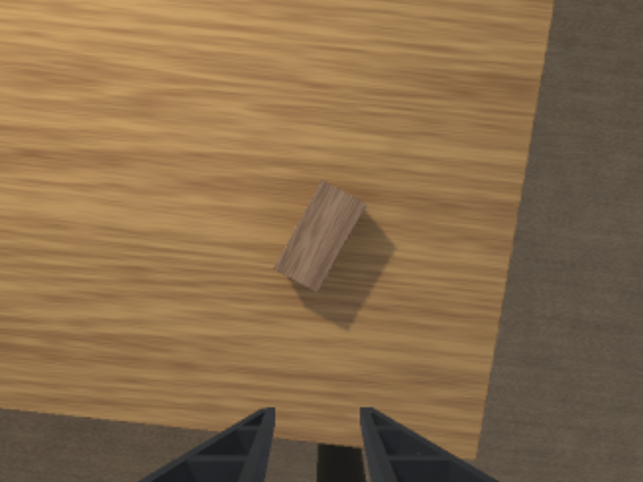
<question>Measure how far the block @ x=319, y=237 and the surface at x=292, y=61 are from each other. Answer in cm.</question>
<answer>Approximately 15.7 cm.</answer>
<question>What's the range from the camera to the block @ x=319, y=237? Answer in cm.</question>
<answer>Close to 37.5 cm.</answer>
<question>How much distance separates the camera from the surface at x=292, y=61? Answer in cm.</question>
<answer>Close to 41.3 cm.</answer>
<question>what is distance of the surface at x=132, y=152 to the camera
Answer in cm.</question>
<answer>Looks like 41.8 cm.</answer>
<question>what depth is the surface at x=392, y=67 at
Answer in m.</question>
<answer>0.413 m or so.</answer>
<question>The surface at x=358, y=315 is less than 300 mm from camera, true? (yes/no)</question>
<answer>No.</answer>
